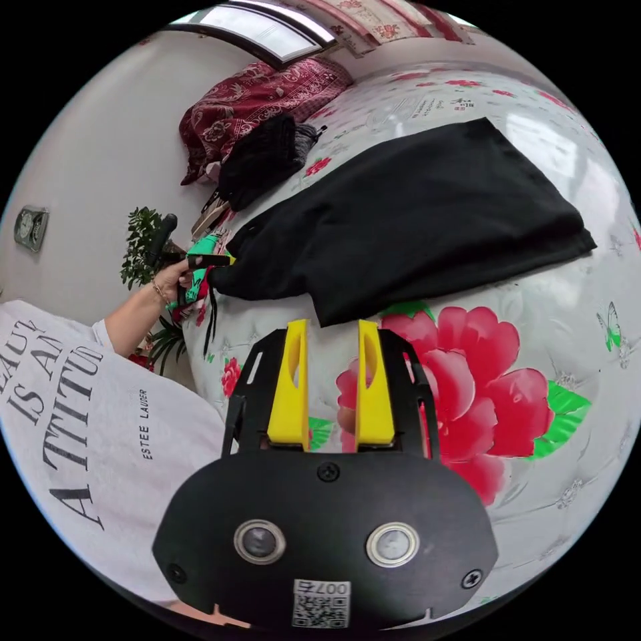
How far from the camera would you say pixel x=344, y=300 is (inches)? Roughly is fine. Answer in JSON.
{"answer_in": 10}
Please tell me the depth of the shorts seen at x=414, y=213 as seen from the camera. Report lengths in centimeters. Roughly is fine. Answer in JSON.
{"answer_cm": 22}
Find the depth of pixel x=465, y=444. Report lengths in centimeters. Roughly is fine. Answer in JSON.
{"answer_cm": 14}
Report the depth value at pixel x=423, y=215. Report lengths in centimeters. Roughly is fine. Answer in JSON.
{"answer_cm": 22}
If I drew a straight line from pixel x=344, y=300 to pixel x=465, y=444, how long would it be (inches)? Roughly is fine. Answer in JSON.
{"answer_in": 9}
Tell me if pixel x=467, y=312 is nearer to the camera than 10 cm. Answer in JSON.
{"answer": false}
